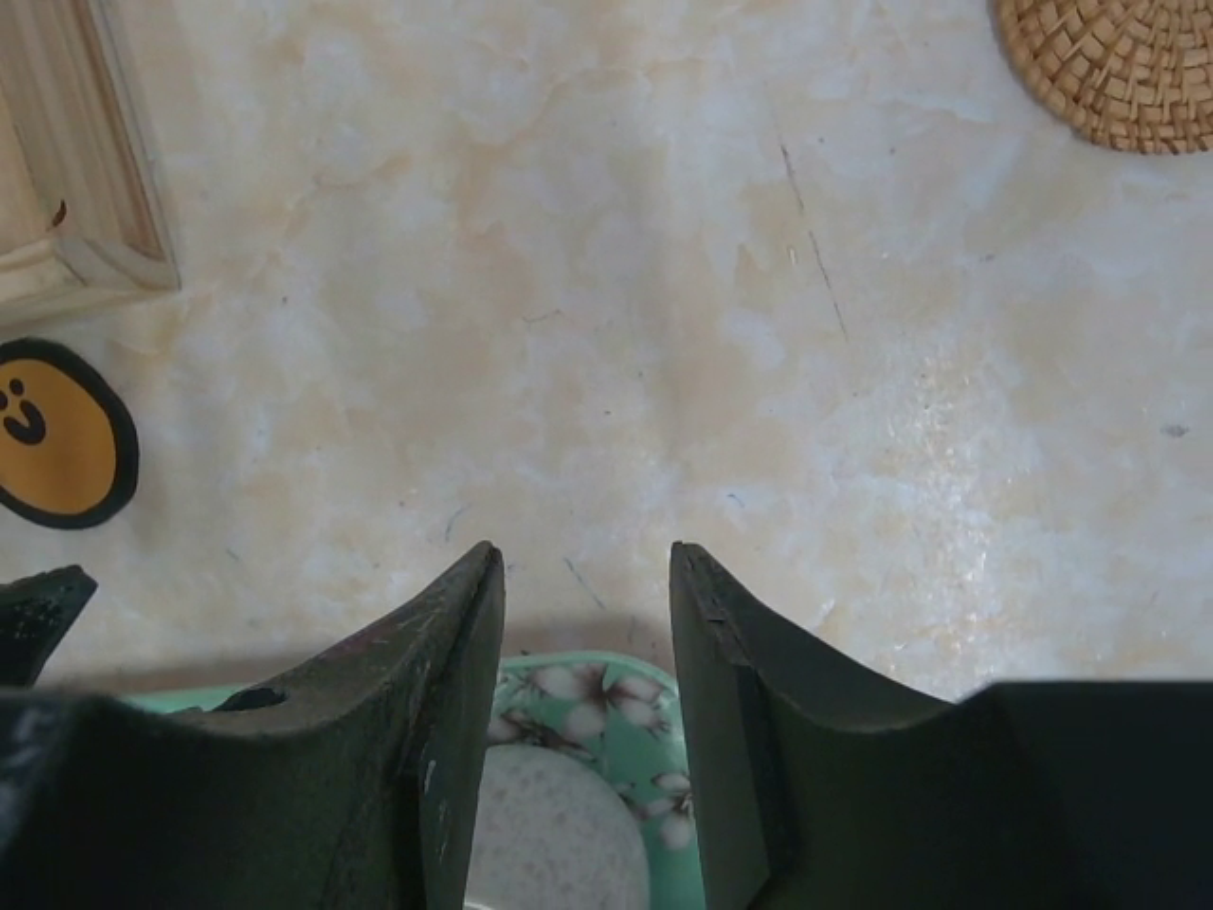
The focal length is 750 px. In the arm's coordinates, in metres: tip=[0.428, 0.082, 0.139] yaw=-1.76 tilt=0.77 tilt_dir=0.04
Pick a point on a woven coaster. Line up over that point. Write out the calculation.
Woven coaster: at (1122, 67)
Going straight down, the gripper lands at: (667, 475)
Error right in the picture ≈ 0.133 m
Error up in the picture ≈ 0.126 m
Picture right, in the arm's axes = (cos(yaw), sin(yaw)) = (cos(-1.76), sin(-1.76)) = (-0.188, -0.982)
Picture up, in the arm's axes = (-sin(yaw), cos(yaw)) = (0.982, -0.188)
Move = error right · picture right + error up · picture up = 0.133 · (-0.188, -0.982) + 0.126 · (0.982, -0.188) = (0.099, -0.154) m
New position = tip + move = (0.428, 0.082) + (0.099, -0.154) = (0.527, -0.072) m
Length of the move = √(0.099² + (-0.154)²) = 0.183 m
Lined up already (within 0.02 m)? 0.183 ≥ 0.02, so no
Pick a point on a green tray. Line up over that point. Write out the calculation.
Green tray: at (596, 706)
Going straight down, the gripper lands at: (667, 475)
Error right in the picture ≈ -0.026 m
Error up in the picture ≈ -0.091 m
Picture right, in the arm's axes = (cos(yaw), sin(yaw)) = (cos(-1.76), sin(-1.76)) = (-0.188, -0.982)
Picture up, in the arm's axes = (-sin(yaw), cos(yaw)) = (0.982, -0.188)
Move = error right · picture right + error up · picture up = -0.026 · (-0.188, -0.982) + (-0.091) · (0.982, -0.188) = (-0.084, 0.043) m
New position = tip + move = (0.428, 0.082) + (-0.084, 0.043) = (0.344, 0.125) m
Length of the move = √((-0.084)² + 0.043²) = 0.094 m
Lined up already (within 0.02 m)? 0.094 ≥ 0.02, so no
